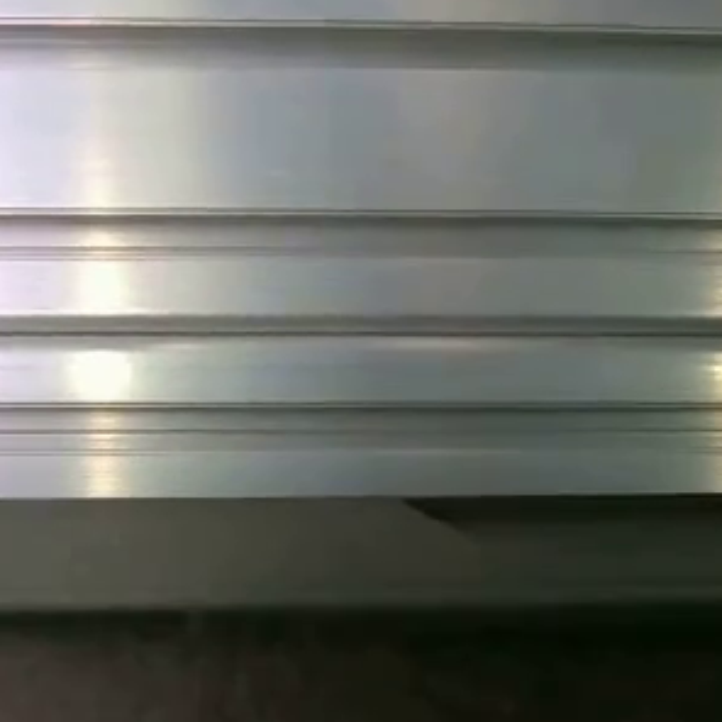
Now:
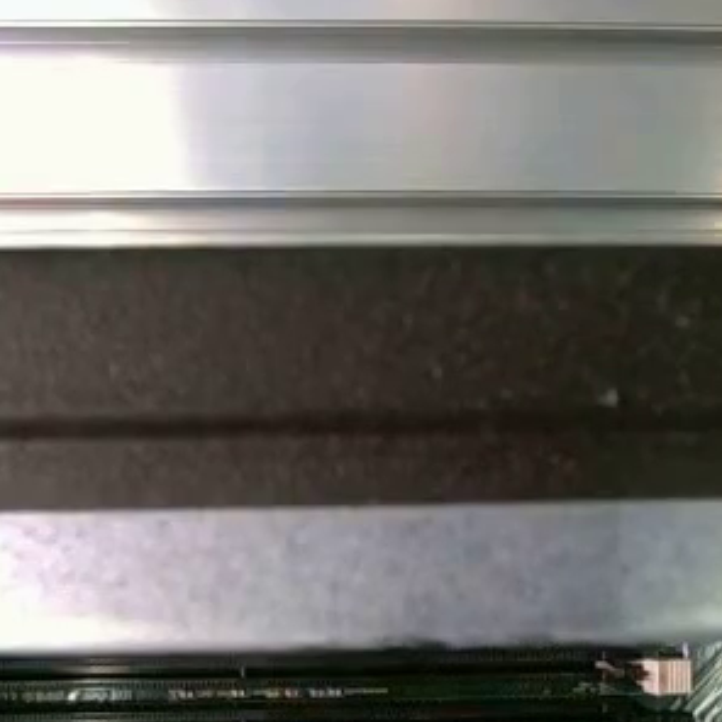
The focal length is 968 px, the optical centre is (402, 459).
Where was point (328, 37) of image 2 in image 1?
[336, 40]
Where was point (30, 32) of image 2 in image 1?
[24, 32]
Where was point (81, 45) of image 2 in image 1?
[78, 45]
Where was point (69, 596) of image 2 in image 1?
out of view
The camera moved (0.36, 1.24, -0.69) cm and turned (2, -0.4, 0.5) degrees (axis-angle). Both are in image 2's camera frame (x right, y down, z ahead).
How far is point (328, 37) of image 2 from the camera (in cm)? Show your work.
Same point in image 1: (336, 40)
Lens distortion: small
Without the rotation = (336, 40) rotated by (-2, 0.4, -0.5) degrees = (340, 80)
Shift in y = 80 − 37 = 43 px
Pixels from centre = 80 − 459 = -379 px
Depth = (focal length × move down − pixels from centre × move ahead) ÷ shift = (968 × 1.24 − (-379) × (-0.69)) ÷ 43 = (1200.32 − 261.51) ÷ 43 = 938.81 ÷ 43 = 21.8 cm
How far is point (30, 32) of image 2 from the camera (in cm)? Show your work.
Same point in image 1: (24, 32)
Lens distortion: small
Without the rotation = (24, 32) rotated by (-2, 0.4, -0.5) degrees = (34, 76)
Shift in y = 76 − 32 = 44 px
Pixels from centre = 76 − 459 = -383 px
Depth = (focal length × move down − pixels from centre × move ahead) ÷ shift = (968 × 1.24 − (-383) × (-0.69)) ÷ 44 = (1200.32 − 264.27) ÷ 44 = 936.05 ÷ 44 = 21.3 cm
